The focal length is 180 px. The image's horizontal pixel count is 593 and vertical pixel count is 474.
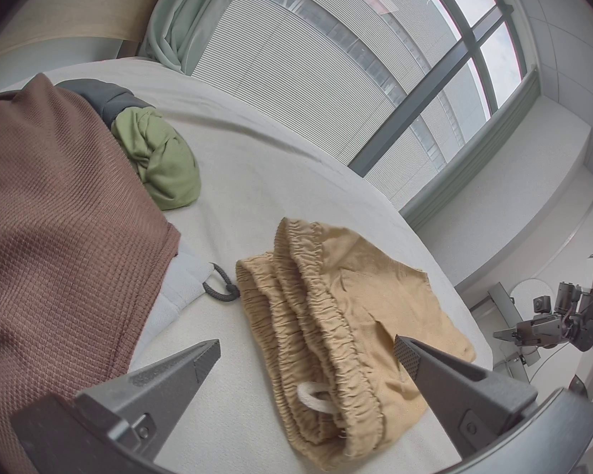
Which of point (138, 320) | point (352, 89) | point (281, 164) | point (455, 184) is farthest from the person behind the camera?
point (455, 184)

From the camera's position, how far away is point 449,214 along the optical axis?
1.595m

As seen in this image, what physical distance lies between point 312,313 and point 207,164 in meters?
0.226

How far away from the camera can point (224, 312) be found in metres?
0.115

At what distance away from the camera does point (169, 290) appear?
93 millimetres

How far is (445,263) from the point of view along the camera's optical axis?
1543 millimetres

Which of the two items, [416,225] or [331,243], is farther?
[416,225]

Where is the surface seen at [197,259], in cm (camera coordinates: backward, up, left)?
(-12.6, -1.6, 7.3)

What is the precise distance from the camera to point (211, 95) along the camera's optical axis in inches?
21.45

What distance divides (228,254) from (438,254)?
2.133m

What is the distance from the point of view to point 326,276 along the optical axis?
0.458 feet

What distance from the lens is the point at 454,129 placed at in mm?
1201

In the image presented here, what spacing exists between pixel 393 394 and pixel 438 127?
1898mm

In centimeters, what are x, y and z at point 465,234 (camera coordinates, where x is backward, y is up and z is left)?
(-143.7, 5.3, -169.4)

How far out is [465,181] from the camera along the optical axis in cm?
144.4

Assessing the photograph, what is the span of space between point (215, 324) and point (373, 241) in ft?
1.198

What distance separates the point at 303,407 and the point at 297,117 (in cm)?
130.6

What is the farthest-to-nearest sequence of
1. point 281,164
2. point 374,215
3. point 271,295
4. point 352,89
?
point 352,89
point 374,215
point 281,164
point 271,295

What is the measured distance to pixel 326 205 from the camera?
36.7 cm

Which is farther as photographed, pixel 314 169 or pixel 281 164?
pixel 314 169

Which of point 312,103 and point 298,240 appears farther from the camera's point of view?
point 312,103

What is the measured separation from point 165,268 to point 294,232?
86mm

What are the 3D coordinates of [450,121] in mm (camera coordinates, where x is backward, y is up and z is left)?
(-1149, 1037, -1321)
